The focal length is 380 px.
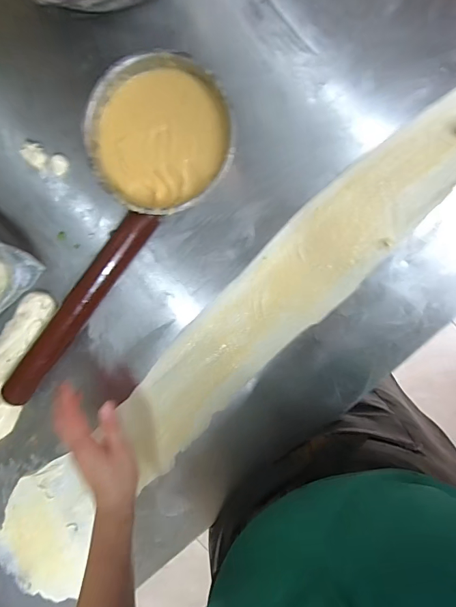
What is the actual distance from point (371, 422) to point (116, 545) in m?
0.337

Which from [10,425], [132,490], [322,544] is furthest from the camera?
[10,425]

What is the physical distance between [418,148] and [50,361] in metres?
0.537

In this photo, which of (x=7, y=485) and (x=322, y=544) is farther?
(x=7, y=485)

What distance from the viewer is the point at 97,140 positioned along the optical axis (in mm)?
442

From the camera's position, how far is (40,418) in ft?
1.764

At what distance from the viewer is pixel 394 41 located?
45.3cm

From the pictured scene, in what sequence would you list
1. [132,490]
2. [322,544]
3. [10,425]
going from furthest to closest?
[10,425] > [132,490] > [322,544]

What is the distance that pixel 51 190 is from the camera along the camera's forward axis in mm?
517

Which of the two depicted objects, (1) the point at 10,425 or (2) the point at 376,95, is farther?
(1) the point at 10,425

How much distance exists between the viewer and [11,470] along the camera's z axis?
55.7 cm

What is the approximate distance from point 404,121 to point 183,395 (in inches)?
17.12

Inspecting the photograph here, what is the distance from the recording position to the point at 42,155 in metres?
0.508

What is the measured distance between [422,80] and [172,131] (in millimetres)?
296

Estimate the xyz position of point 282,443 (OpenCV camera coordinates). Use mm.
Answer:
(74, 190, 512)

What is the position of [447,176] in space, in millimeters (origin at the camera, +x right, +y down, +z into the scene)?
(255, -146, 451)

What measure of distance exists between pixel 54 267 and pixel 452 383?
1.294m

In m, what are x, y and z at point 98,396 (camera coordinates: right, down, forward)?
(-0.179, 0.130, 0.528)

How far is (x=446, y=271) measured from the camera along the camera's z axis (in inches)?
18.16

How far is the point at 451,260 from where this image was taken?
45.9 cm

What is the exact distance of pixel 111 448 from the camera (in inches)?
17.06

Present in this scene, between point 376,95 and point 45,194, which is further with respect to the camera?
point 45,194

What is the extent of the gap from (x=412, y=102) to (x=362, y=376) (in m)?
0.331
